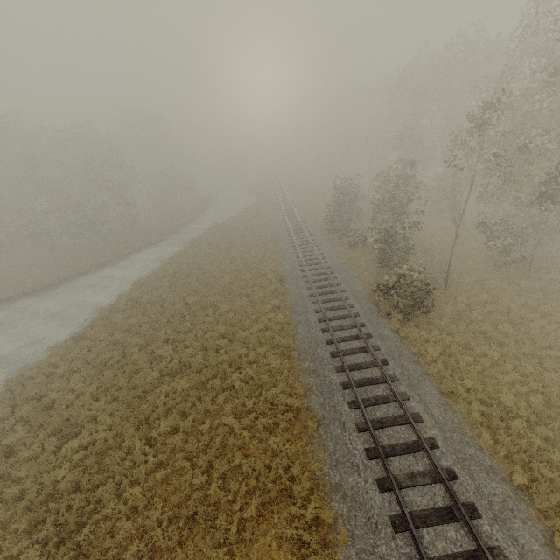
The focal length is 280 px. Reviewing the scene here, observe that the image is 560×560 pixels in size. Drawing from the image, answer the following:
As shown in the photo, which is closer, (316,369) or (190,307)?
(316,369)

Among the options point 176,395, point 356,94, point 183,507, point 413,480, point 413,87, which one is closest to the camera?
point 413,480

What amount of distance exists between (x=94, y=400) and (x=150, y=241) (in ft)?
86.9

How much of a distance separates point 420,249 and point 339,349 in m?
15.2

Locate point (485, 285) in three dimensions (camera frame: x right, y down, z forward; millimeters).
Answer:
(13603, 377, 18562)

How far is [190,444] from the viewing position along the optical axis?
10.8 metres

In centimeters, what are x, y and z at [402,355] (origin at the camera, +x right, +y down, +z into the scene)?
(598, 371, 1372)

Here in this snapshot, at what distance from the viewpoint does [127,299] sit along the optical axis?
22.9 metres

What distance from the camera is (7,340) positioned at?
68.0 feet

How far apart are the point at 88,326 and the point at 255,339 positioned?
1243cm

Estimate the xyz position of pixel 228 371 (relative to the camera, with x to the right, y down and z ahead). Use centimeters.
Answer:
(-265, 473, 1449)

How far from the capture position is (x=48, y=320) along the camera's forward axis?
22.6 meters

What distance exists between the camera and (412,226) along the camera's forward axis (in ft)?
63.3

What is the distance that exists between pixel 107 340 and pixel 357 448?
16.1 metres

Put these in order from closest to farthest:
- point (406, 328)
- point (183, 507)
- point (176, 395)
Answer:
1. point (183, 507)
2. point (176, 395)
3. point (406, 328)

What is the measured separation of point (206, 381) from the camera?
46.5 feet

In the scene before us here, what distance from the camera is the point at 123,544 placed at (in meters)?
8.84

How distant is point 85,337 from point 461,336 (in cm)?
2300

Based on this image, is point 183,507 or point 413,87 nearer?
point 183,507

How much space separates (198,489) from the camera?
1000 cm

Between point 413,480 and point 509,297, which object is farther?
point 509,297
